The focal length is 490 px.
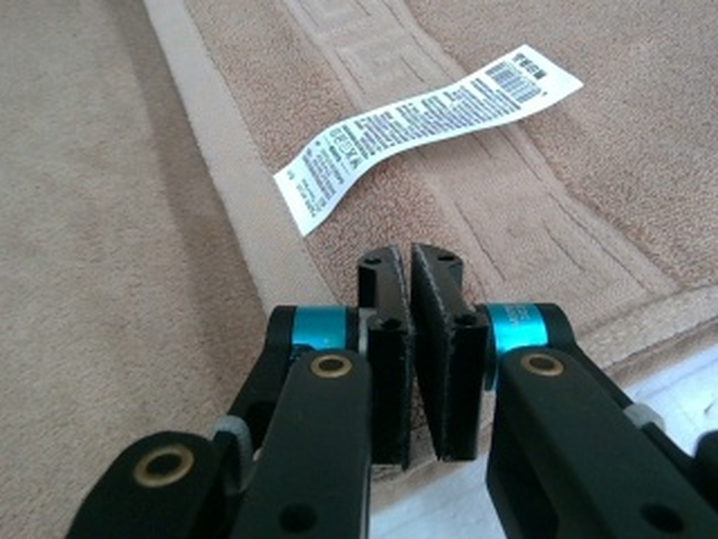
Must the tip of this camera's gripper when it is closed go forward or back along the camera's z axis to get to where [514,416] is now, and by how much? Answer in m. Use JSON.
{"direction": "back", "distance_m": 0.045}

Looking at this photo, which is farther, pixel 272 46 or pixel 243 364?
pixel 272 46

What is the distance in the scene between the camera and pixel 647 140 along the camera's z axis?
17.6cm

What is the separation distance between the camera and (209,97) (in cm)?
21.6

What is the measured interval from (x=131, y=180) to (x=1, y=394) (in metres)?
0.094

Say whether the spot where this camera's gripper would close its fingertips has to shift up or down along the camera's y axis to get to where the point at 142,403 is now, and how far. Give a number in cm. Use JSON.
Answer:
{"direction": "down", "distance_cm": 3.6}

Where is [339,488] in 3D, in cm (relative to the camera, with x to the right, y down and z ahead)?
(-0.2, 2.3, 5.0)

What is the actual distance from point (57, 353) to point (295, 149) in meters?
0.117

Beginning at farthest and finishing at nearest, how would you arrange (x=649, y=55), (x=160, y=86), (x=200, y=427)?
(x=160, y=86) > (x=649, y=55) > (x=200, y=427)

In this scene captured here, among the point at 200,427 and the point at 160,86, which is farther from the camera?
the point at 160,86

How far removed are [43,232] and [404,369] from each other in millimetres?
185

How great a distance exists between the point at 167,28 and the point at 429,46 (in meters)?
0.134

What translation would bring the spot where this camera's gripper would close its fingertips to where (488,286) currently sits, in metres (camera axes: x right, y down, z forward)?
(0.034, -0.003, 0.046)

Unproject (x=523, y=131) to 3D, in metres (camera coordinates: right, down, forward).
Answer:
(0.063, -0.053, 0.186)

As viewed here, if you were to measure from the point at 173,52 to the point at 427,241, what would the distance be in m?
0.163

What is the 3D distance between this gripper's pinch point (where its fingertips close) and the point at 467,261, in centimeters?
6.0

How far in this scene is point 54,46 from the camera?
25.7cm

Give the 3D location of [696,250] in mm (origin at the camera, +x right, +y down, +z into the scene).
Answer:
(107, -6, 154)

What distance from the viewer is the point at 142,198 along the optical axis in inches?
7.85

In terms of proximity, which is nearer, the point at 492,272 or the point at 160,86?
the point at 492,272

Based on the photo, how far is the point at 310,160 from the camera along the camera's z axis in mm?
182

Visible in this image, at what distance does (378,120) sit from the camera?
18.2 centimetres

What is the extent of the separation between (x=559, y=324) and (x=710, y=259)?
4.03 inches

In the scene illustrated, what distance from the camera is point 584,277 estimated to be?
6.16 inches

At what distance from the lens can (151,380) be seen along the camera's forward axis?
16.4 centimetres

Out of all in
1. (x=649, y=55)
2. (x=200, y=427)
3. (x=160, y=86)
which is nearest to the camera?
(x=200, y=427)

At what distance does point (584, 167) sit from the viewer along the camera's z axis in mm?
175
